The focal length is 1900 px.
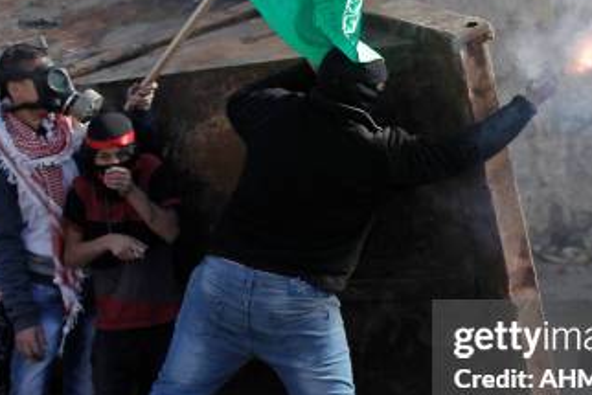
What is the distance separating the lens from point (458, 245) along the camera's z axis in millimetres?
6380

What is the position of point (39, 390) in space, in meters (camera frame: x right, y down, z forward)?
(-0.90, 0.68, 6.66)

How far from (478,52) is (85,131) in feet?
4.62

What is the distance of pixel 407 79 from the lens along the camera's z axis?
6.30 m

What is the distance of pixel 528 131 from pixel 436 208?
5.90 m

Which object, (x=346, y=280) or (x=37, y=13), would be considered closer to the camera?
(x=346, y=280)

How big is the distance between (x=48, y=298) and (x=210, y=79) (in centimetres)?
94

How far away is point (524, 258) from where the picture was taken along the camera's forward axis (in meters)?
6.37

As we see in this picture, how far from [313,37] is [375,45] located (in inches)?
11.8

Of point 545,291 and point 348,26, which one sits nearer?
point 348,26

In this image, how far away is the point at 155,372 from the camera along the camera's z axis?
6681 mm

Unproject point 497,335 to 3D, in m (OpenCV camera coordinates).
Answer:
(0.67, 0.46, 6.34)

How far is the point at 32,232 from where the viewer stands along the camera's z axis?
6.60 metres

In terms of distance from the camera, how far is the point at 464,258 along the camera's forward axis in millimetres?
6387

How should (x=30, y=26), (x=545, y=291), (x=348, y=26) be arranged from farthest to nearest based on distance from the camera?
(x=545, y=291) > (x=30, y=26) > (x=348, y=26)

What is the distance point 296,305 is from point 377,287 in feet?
1.75

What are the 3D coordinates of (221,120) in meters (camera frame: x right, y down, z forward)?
(-0.26, -0.26, 6.54)

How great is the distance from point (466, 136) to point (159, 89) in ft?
3.86

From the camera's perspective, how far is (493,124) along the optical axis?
601 centimetres

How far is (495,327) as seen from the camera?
6346 mm

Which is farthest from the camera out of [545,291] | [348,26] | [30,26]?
[545,291]

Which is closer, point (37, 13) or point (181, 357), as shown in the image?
point (181, 357)

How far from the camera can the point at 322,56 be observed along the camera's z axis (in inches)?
240
